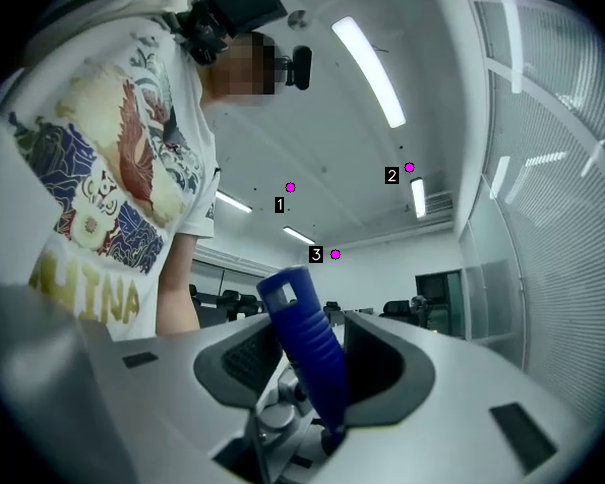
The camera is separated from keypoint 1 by 3.31 m.
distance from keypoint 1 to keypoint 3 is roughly 2.87 m
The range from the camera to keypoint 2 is 2.50 m.
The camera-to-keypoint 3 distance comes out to 5.18 m.
